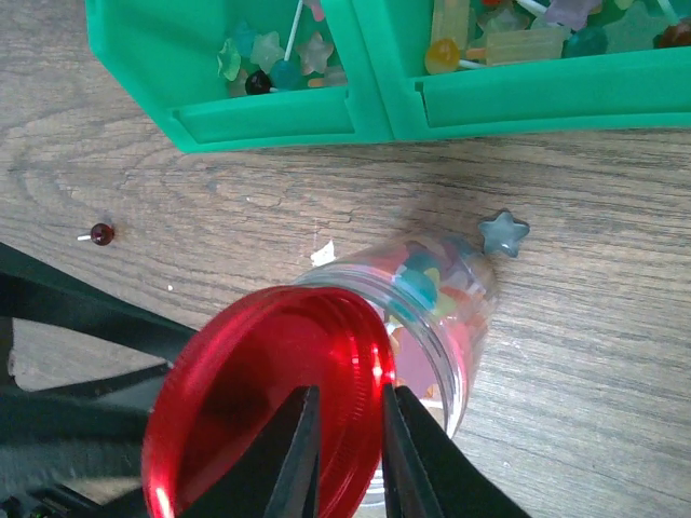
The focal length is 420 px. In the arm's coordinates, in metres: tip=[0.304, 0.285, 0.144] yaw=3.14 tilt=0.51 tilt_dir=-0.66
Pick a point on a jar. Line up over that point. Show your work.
Jar: at (430, 285)
Spot straight below the gripper: (379, 379)
Gap right in the image ≈ 0.007 m
Gap up in the image ≈ 0.021 m
Image right, in the arm's axes = (cos(yaw), sin(yaw)) = (cos(3.14), sin(3.14)) = (-1.000, 0.002)
Image up, in the arm's axes = (-sin(yaw), cos(yaw)) = (-0.002, -1.000)
Move = gap right * image right + gap up * image up = 0.007 * (-1.000, 0.002) + 0.021 * (-0.002, -1.000) = (-0.007, -0.021) m
Goal = tip + move = (0.304, 0.285) + (-0.007, -0.021) = (0.297, 0.264) m
Length of the move = sqrt((-0.007)^2 + (-0.021)^2) = 0.022 m
Lined up before moving (within 0.02 m)? 0.022 >= 0.02, so no
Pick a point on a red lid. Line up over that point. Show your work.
Red lid: at (284, 339)
Spot straight below the gripper: (379, 379)
Gap right in the image ≈ -0.017 m
Gap up in the image ≈ 0.014 m
Image right, in the arm's axes = (cos(yaw), sin(yaw)) = (cos(3.14), sin(3.14)) = (-1.000, 0.002)
Image up, in the arm's axes = (-sin(yaw), cos(yaw)) = (-0.002, -1.000)
Move = gap right * image right + gap up * image up = -0.017 * (-1.000, 0.002) + 0.014 * (-0.002, -1.000) = (0.017, -0.014) m
Goal = tip + move = (0.304, 0.285) + (0.017, -0.014) = (0.321, 0.271) m
Length of the move = sqrt(0.017^2 + (-0.014)^2) = 0.022 m
Lined up before moving (within 0.02 m)? 0.022 >= 0.02, so no
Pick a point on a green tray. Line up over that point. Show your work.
Green tray: at (159, 45)
Spot straight below the gripper: (379, 379)
Gap right in the image ≈ -0.131 m
Gap up in the image ≈ 0.121 m
Image right, in the arm's axes = (cos(yaw), sin(yaw)) = (cos(3.14), sin(3.14)) = (-1.000, 0.002)
Image up, in the arm's axes = (-sin(yaw), cos(yaw)) = (-0.002, -1.000)
Move = gap right * image right + gap up * image up = -0.131 * (-1.000, 0.002) + 0.121 * (-0.002, -1.000) = (0.131, -0.121) m
Goal = tip + move = (0.304, 0.285) + (0.131, -0.121) = (0.435, 0.164) m
Length of the move = sqrt(0.131^2 + (-0.121)^2) = 0.178 m
Lined up before moving (within 0.02 m)? 0.178 >= 0.02, so no
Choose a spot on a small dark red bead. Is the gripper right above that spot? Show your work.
Small dark red bead: at (102, 232)
Spot straight below the gripper: (379, 379)
Gap right in the image ≈ -0.243 m
Gap up in the image ≈ 0.027 m
Image right, in the arm's axes = (cos(yaw), sin(yaw)) = (cos(3.14), sin(3.14)) = (-1.000, 0.002)
Image up, in the arm's axes = (-sin(yaw), cos(yaw)) = (-0.002, -1.000)
Move = gap right * image right + gap up * image up = -0.243 * (-1.000, 0.002) + 0.027 * (-0.002, -1.000) = (0.243, -0.027) m
Goal = tip + move = (0.304, 0.285) + (0.243, -0.027) = (0.547, 0.258) m
Length of the move = sqrt(0.243^2 + (-0.027)^2) = 0.244 m
Lined up (within 0.02 m)? 0.244 >= 0.02, so no
